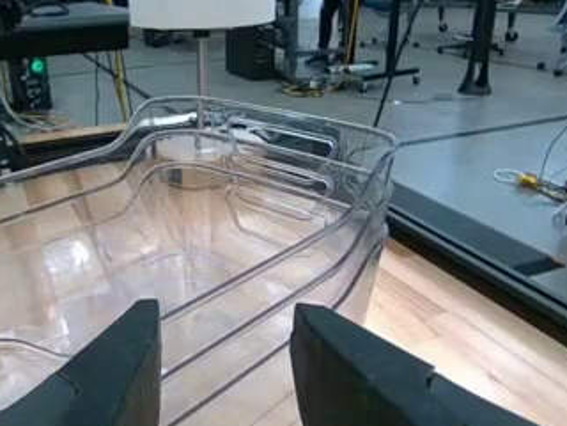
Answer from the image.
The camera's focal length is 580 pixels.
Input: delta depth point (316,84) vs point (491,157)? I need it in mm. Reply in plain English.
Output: Just about 1039 millimeters.
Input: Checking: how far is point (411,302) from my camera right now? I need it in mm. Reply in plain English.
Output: Estimated at 436 millimeters.
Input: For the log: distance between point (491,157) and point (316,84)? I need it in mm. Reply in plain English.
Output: About 1465 millimeters apart.
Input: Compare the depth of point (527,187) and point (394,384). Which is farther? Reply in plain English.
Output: Point (527,187), I'd say.
